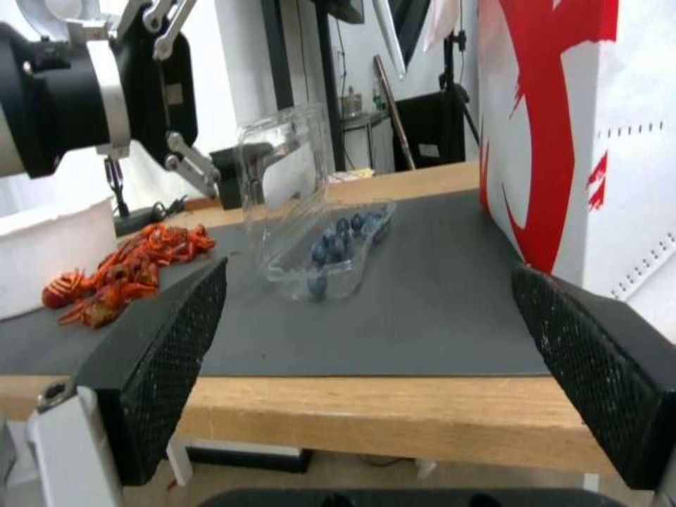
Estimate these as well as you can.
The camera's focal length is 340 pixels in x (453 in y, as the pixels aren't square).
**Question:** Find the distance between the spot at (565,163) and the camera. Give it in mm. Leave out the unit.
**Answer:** 199

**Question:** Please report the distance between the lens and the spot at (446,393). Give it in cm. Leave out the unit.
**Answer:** 19.6

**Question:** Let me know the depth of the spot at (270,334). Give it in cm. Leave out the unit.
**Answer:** 29.5

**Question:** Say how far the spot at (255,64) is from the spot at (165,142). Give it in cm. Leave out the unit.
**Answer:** 83.0

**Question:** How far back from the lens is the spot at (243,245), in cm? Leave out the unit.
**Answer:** 53.9

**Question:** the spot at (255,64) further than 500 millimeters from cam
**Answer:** Yes.

